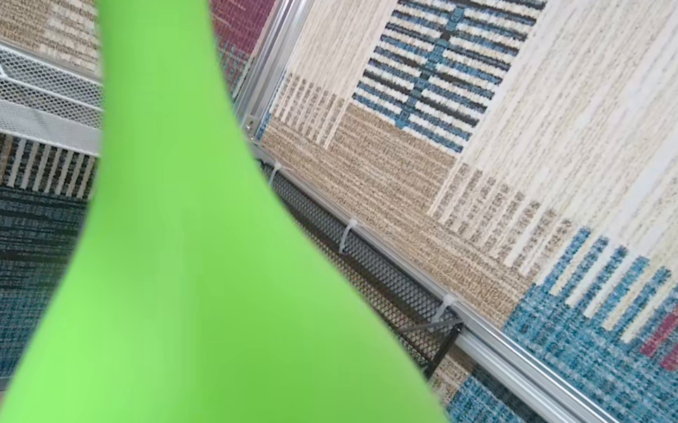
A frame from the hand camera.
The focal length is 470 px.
Tell me the distance between the camera and point (x=377, y=295).
[A] 53 cm
[B] 36 cm
[C] 77 cm
[D] 25 cm
A
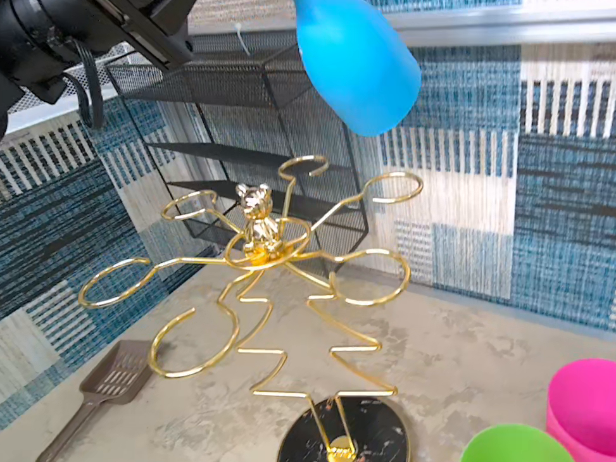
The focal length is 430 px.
Tell me the distance between the camera and point (x=148, y=242).
[A] 90 cm
[B] 195 cm
A
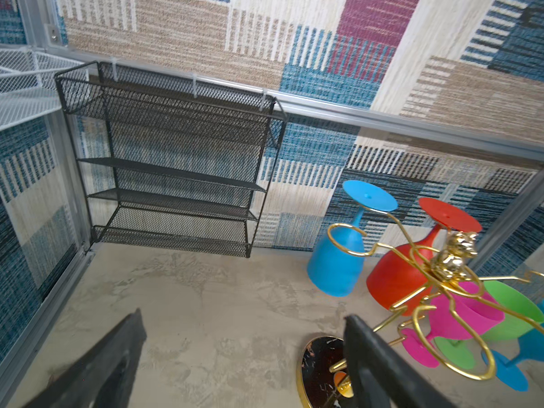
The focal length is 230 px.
Tell me the distance between the camera and point (x=187, y=35).
[A] 59 cm
[B] 90 cm
[C] 26 cm
[D] 39 cm
D
